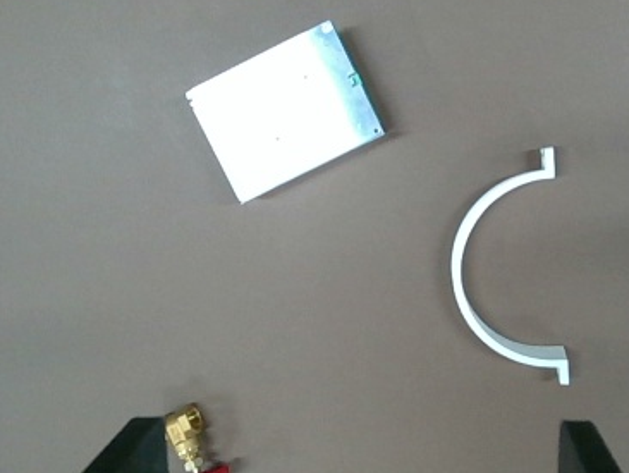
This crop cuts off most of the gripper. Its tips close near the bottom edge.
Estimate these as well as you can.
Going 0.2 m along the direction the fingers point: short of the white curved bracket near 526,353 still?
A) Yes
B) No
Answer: A
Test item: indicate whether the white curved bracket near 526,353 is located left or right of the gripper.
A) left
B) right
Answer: B
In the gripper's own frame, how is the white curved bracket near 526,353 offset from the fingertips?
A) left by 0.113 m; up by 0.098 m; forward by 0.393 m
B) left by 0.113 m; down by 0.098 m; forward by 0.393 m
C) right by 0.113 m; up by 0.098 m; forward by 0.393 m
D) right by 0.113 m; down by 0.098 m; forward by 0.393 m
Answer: D
